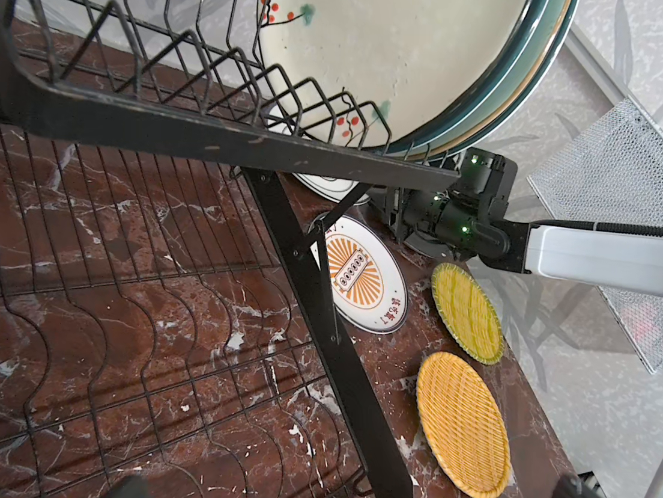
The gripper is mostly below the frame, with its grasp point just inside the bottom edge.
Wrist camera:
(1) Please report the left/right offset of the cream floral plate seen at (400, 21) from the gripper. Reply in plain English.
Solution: That's 3.1 cm to the right.
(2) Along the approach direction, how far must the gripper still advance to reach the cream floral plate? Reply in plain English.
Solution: The cream floral plate is 22.1 cm ahead.
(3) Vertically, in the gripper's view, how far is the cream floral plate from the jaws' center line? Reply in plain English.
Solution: Offset is 10.2 cm up.
